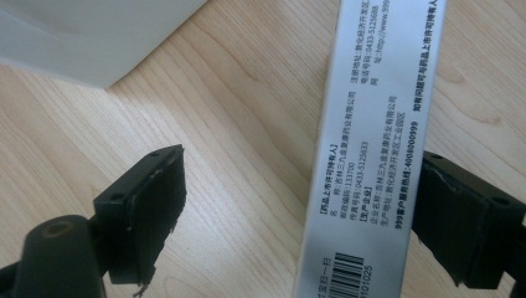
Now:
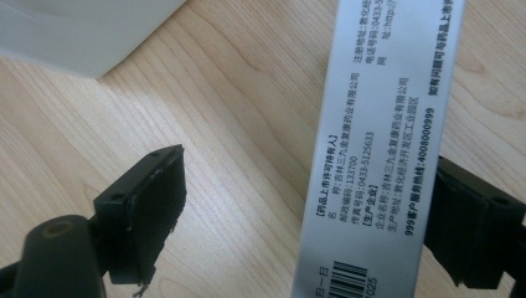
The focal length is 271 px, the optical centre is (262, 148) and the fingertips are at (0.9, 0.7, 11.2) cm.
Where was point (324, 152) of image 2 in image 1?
[326, 159]
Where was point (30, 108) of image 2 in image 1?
[40, 116]
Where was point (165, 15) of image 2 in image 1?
[171, 29]
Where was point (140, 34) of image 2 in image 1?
[147, 47]
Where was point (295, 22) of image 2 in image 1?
[291, 36]
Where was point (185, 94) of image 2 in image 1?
[188, 103]
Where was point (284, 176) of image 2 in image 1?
[282, 180]
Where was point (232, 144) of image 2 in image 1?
[233, 150]
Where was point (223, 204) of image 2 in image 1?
[225, 205]
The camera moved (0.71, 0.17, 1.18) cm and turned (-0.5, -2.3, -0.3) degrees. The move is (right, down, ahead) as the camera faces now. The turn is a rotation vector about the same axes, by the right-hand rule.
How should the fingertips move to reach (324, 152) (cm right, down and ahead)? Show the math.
Match in image 1: (326, 159)
Lens distortion: small
Without the rotation = (326, 159) rotated by (0.5, 2.3, 0.3) degrees = (338, 157)
Shift in x = 338 - 324 = 14 px
Pixels from centre = 338 - 262 = 76 px
Depth = (focal length * move right - pixels from centre * move ahead) / shift = (271 * 0.71 - 76 * 1.18) / 14 = (192.41 - 89.68) / 14 = 102.73 / 14 = 7.3 cm
Right of the camera = (x - centre x) * depth / focal length = (324 - 262) * 7.3 / 271 = 1.7 cm
Down from the camera = (y - centre y) * depth / focal length = (152 - 148) * 7.3 / 271 = 0.1 cm
From the fingertips = (right, down, depth) - fingertips = (1.7, 0.1, 7.3) - (0.9, 0.7, 11.2) = (0.8, -0.6, -3.9) cm
If I closed now, would that point be between the fingertips? maybe
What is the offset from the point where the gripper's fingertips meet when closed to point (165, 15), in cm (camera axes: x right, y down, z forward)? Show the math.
Match in image 1: (171, 29)
Lens distortion: small
Without the rotation = (171, 29) rotated by (0.5, 2.3, 0.3) degrees = (183, 27)
Shift in x = 183 - 165 = 18 px
Pixels from centre = 183 - 262 = -79 px
Depth = (focal length * move right - pixels from centre * move ahead) / shift = (271 * 0.71 - (-79) * 1.18) / 18 = (192.41 - (-93.22)) / 18 = 285.63 / 18 = 15.9 cm
Right of the camera ≈ -5.7 cm
Down from the camera ≈ -8.0 cm
From the fingertips = (right, down, depth) - fingertips = (-5.7, -8.0, 15.9) - (0.9, 0.7, 11.2) = (-6.6, -8.7, 4.7) cm
If I closed now, would that point be between the fingertips? no
